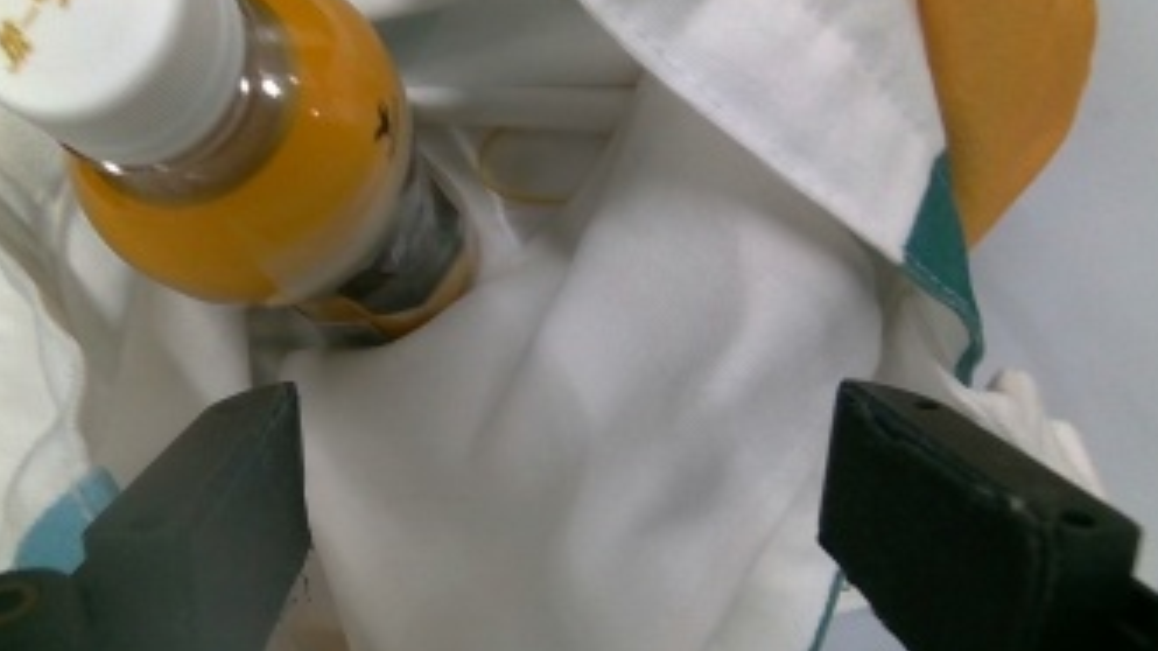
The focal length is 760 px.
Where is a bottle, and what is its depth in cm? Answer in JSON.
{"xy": [204, 75], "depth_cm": 9.4}
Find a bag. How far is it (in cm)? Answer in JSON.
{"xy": [554, 617], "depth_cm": 14.9}
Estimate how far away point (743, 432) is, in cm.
14.9
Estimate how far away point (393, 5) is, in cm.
18.6
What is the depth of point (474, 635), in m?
0.16
